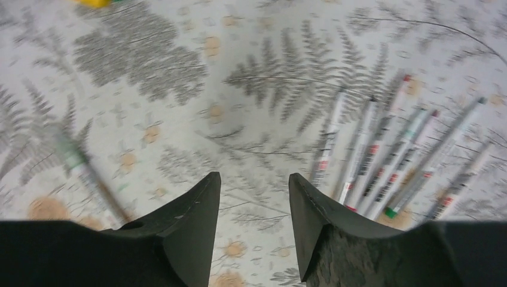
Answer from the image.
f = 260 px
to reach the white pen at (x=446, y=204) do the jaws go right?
yep
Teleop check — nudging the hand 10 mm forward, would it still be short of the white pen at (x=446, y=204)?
yep
